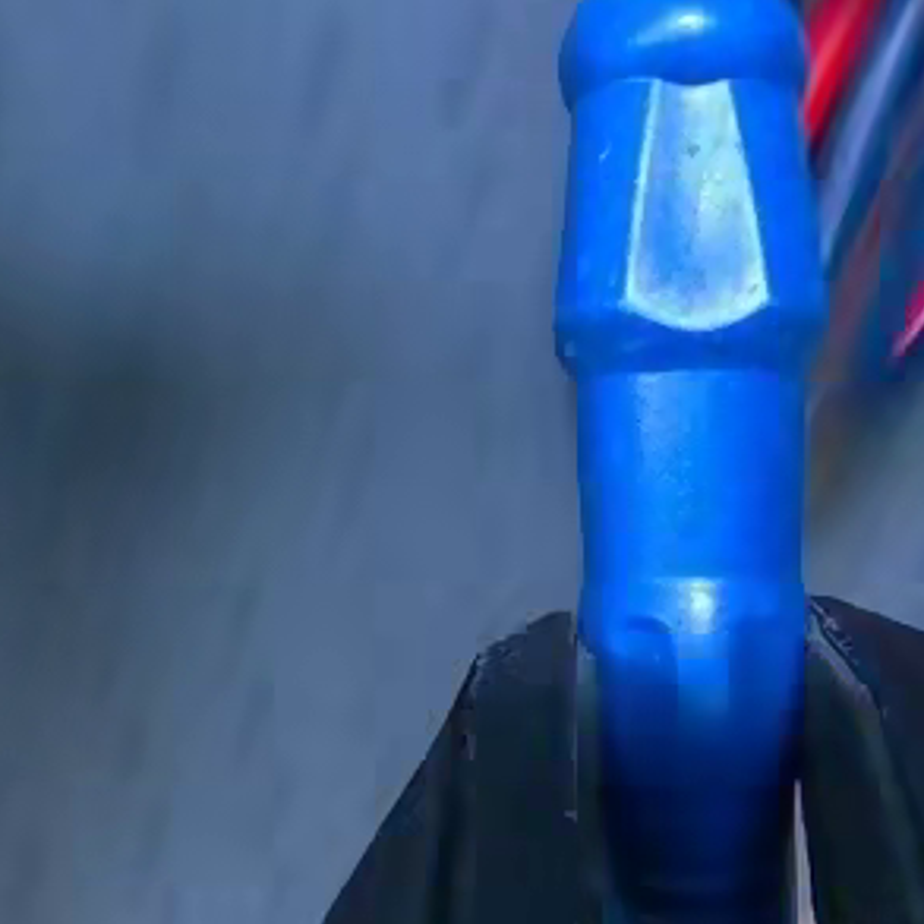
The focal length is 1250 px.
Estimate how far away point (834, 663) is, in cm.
8.7
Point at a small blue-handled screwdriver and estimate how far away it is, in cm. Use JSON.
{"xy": [692, 263], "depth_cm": 8.9}
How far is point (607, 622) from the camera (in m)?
0.09
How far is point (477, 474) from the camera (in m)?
0.24
